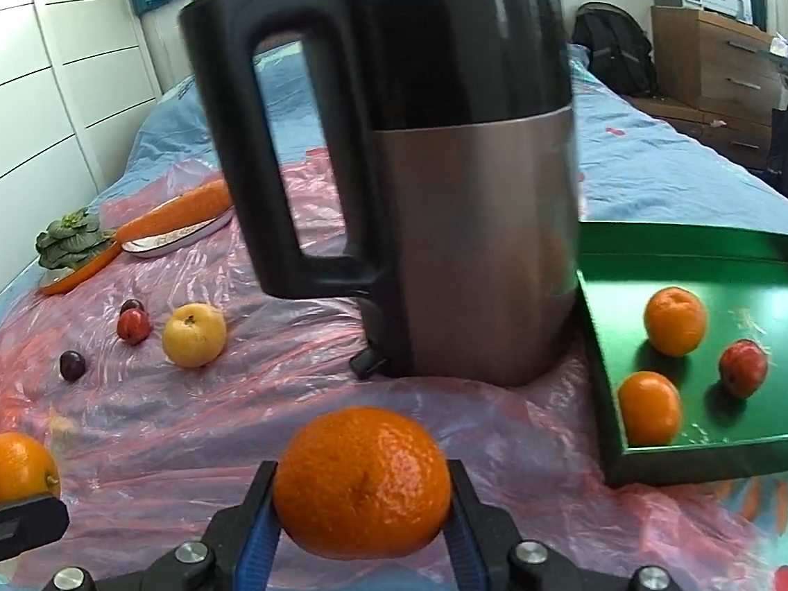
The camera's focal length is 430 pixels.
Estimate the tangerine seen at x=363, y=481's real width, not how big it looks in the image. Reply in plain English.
To fit around the tangerine seen at x=363, y=481, the fingers should spread 0.043 meters.
